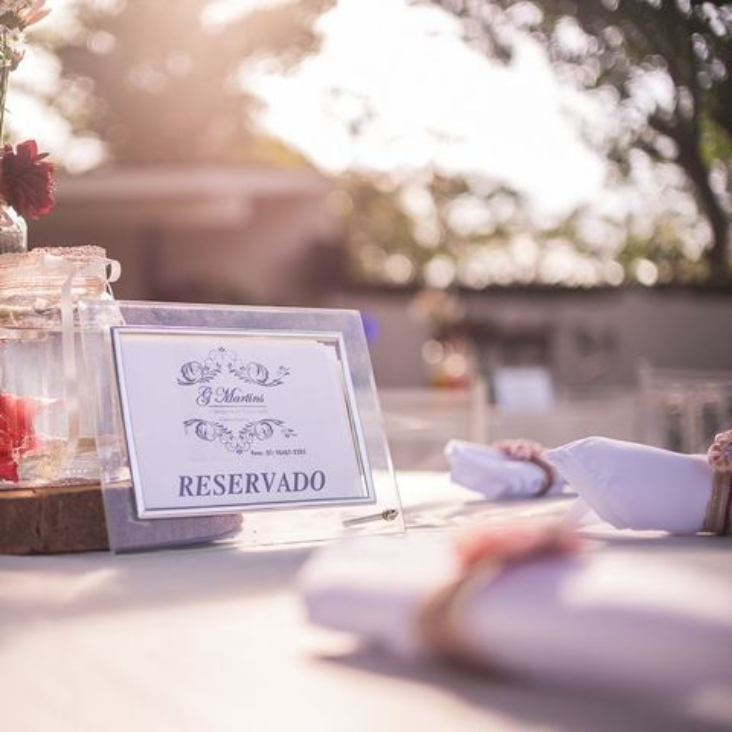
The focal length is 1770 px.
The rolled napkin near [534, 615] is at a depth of 72 cm.
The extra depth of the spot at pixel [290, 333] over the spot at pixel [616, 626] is 42 cm.
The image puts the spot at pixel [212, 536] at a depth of 106 cm.
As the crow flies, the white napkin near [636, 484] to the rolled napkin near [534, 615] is 37 cm.
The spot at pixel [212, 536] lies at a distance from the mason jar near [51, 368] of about 14 cm.
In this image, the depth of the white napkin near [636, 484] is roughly 107 cm.
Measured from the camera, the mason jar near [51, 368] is 108 cm away.
